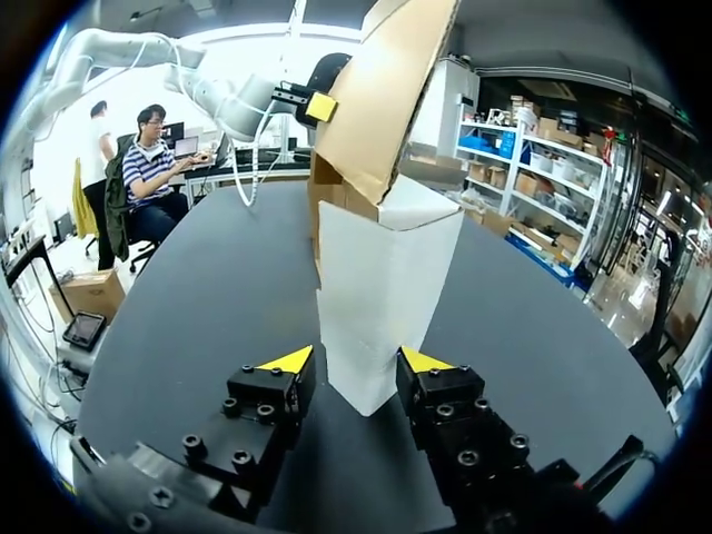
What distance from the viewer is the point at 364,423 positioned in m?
0.129

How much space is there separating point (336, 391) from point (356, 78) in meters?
0.231

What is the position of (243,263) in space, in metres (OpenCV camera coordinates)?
(-0.148, -0.006, 0.274)

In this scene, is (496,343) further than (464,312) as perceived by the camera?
No

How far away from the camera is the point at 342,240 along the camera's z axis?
81 mm

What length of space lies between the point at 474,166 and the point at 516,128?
87.8 cm

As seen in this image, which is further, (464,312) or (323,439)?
(464,312)

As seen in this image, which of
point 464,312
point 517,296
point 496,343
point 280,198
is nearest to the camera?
point 496,343

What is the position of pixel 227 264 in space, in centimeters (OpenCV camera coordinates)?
(-16.7, -0.4, 26.5)

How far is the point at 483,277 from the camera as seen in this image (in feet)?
1.020

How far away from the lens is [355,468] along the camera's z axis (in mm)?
101

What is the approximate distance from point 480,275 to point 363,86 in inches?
11.54

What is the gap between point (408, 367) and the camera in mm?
89

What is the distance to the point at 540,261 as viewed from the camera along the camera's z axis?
166.2 centimetres

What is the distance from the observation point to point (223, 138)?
102.6cm

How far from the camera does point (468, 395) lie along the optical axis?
69 millimetres

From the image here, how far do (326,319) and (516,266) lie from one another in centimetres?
39.7

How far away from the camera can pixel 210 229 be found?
34.7cm

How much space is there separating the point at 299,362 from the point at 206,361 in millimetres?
115

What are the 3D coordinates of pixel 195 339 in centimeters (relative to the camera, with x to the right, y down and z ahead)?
(-14.3, 6.3, 16.2)

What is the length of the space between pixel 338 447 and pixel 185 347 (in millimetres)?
148

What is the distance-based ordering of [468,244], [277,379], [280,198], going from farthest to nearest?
1. [280,198]
2. [468,244]
3. [277,379]

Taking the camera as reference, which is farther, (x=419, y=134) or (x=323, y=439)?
(x=419, y=134)
